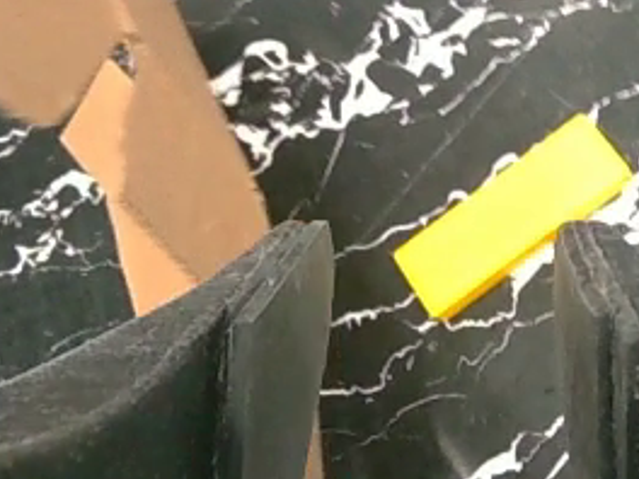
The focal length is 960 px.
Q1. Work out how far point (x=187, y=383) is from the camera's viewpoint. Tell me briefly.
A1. In this image, the depth of point (x=187, y=383) is roughly 0.092 m.

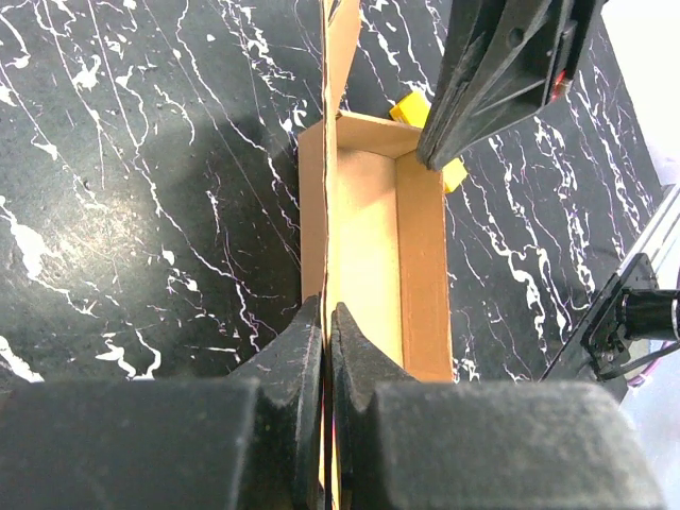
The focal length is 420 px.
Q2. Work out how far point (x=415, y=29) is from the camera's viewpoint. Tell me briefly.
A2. In this image, the depth of point (x=415, y=29) is roughly 0.375 m.

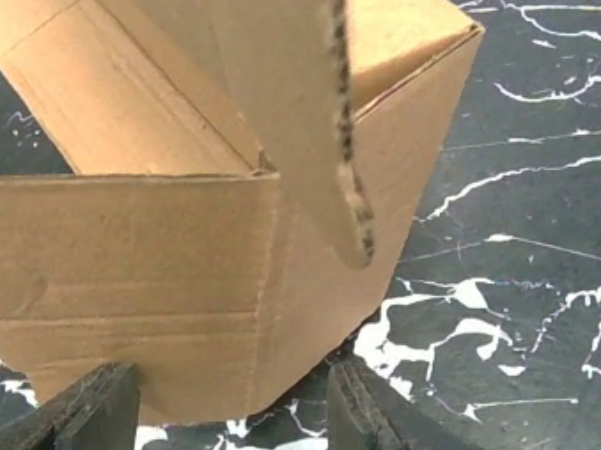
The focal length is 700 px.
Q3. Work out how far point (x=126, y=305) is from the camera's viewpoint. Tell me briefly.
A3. In this image, the depth of point (x=126, y=305) is roughly 0.126 m.

